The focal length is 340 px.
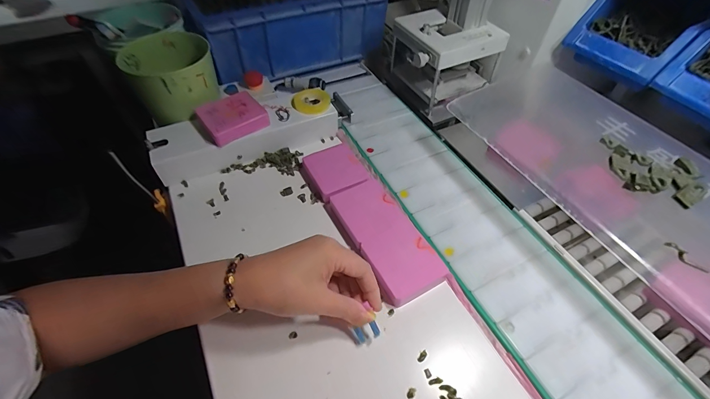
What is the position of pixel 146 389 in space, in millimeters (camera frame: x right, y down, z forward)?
(-350, 319, 573)

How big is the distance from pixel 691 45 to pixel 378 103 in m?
0.383

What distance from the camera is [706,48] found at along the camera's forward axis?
1.219 ft

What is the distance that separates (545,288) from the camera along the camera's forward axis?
0.364 metres

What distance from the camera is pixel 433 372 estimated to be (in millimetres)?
317

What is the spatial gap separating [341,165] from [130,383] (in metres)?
0.505

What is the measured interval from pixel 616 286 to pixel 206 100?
55.3 cm

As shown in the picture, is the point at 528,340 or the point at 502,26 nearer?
the point at 528,340

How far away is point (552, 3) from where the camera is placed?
45.8 cm

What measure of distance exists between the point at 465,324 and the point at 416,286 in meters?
0.061

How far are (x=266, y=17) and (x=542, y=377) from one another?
0.582 meters

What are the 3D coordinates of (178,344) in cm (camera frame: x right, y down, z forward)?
(-30.7, 25.2, 59.5)

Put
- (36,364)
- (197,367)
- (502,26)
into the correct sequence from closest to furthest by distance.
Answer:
(36,364), (502,26), (197,367)

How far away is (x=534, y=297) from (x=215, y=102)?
0.459 m

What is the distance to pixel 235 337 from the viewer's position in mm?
335

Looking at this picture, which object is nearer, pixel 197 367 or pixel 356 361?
pixel 356 361

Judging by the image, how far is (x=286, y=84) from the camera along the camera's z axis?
601 millimetres

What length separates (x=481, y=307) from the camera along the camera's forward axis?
1.161ft

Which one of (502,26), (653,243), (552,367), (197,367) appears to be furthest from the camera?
(197,367)

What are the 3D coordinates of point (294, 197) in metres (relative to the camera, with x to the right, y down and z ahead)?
(-0.081, -0.003, 0.454)

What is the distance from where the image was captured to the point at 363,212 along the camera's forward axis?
1.354 ft

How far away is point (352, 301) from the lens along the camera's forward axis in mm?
313
